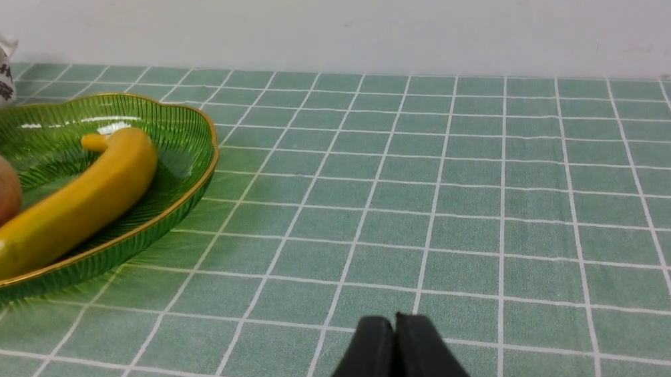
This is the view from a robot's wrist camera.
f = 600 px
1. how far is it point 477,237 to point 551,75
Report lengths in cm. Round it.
approx. 28 cm
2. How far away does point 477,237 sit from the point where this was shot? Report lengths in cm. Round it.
approx. 39 cm
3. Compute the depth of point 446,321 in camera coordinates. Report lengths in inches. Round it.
approx. 13 in
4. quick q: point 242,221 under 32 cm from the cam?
no
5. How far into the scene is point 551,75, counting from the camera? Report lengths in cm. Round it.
approx. 60 cm
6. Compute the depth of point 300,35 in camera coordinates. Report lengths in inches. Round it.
approx. 25 in
